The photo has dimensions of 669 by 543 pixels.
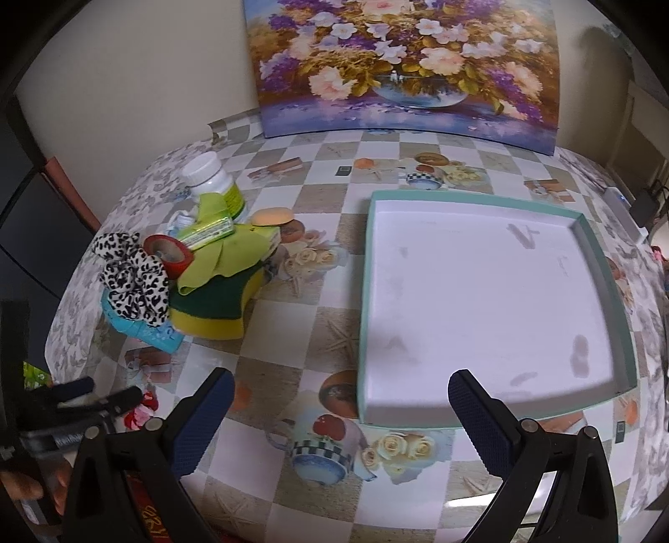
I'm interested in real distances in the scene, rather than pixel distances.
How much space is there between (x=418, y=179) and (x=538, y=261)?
186 mm

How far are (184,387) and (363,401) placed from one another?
0.597 feet

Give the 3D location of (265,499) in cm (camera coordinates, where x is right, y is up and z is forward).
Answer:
(-6.1, -17.0, 15.6)

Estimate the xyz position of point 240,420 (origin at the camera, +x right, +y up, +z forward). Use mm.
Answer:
(-86, -111, 195)

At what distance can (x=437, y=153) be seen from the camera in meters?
0.333

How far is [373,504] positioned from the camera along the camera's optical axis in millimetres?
146

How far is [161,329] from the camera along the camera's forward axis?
0.205 meters

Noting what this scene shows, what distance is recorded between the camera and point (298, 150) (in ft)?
1.285

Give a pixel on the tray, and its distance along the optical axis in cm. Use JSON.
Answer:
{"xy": [481, 300], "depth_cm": 21.1}

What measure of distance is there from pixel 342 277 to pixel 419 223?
106 mm

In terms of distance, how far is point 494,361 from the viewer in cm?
18.3

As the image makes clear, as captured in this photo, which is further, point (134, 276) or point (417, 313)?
point (417, 313)

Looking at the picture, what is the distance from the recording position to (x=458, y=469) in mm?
149

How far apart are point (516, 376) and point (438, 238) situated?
0.158 meters

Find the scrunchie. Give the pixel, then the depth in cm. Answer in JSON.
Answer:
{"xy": [134, 277], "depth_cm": 15.7}

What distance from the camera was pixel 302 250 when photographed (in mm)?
275

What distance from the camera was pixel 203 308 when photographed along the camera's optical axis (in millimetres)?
180

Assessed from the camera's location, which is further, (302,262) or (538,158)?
(538,158)

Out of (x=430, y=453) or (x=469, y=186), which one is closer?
(x=430, y=453)
